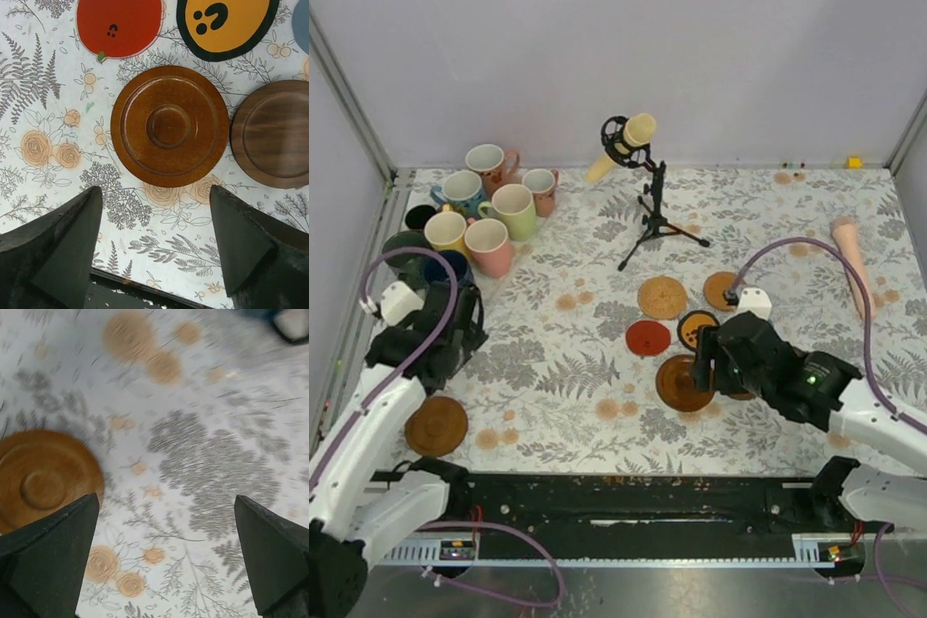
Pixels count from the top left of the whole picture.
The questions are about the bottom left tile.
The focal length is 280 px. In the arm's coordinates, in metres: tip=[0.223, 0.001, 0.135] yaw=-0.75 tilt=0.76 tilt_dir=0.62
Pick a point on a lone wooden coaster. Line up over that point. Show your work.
Lone wooden coaster: pixel (39, 479)
Where the gripper would land: (142, 468)
Offset right in the image ≈ -0.094 m
Offset up in the image ≈ -0.007 m
Image right, in the arm's axes = (cos(yaw), sin(yaw)) = (cos(-0.75), sin(-0.75)) = (0.732, -0.682)
Image up, in the arm's axes = (-sin(yaw), cos(yaw)) = (0.682, 0.732)
Move = offset right * image right + offset up * image up = -0.094 * (0.732, -0.682) + (-0.007) * (0.682, 0.732) = (-0.074, 0.059) m
New position = tip + move = (0.223, 0.001) + (-0.074, 0.059) = (0.149, 0.060) m
Length of the move = sqrt((-0.074)^2 + 0.059^2) = 0.095 m
Lined up before the move (within 0.02 m)? 0.095 >= 0.02, so no
